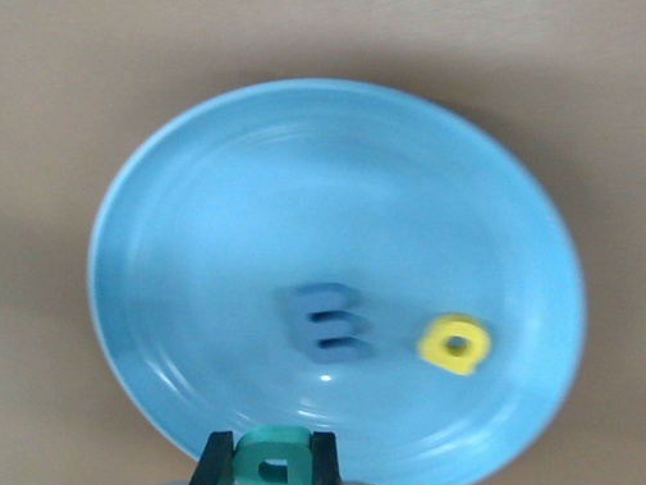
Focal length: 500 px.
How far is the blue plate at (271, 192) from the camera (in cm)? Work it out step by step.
Actual size ≈ 19.1 cm
Opposite edges: (94, 228), (583, 341)
Apparent size = sqrt((583 - 94)^2 + (341 - 228)^2) = 502 px
Distance = focal length * actual size / apparent size = 500 * 19.1 / 502 = 19.0 cm
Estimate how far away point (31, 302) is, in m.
0.252
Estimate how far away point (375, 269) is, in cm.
20.6
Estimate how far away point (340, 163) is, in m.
0.187
